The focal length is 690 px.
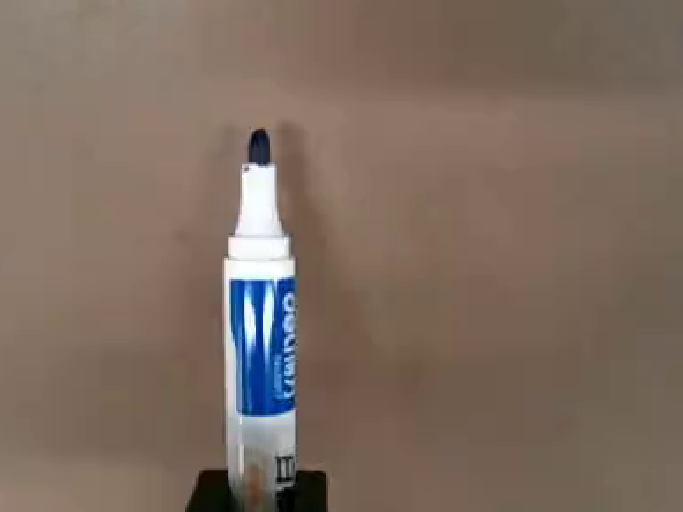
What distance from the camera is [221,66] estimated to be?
151 millimetres

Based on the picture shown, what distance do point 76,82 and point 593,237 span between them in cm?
12.3

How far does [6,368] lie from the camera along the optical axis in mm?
180

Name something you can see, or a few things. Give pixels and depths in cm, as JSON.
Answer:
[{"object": "slim white-and-blue marker", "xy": [260, 311], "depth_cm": 13.3}]

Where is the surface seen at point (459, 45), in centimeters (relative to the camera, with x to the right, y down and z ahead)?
(2.5, -4.4, 14.8)

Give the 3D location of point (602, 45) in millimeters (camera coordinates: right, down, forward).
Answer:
(54, -44, 147)

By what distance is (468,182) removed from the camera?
0.518ft

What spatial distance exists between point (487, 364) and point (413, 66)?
75 millimetres

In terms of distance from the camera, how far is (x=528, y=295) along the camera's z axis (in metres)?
0.167

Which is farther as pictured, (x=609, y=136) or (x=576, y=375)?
(x=576, y=375)

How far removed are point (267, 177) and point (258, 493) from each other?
6.4 cm

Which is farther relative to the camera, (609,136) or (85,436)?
(85,436)

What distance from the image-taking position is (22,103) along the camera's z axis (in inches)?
6.11

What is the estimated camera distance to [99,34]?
0.149m

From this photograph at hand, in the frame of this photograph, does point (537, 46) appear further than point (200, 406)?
No

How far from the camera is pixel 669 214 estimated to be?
0.521 feet

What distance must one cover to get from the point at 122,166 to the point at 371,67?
62 mm

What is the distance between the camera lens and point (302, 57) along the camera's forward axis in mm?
150
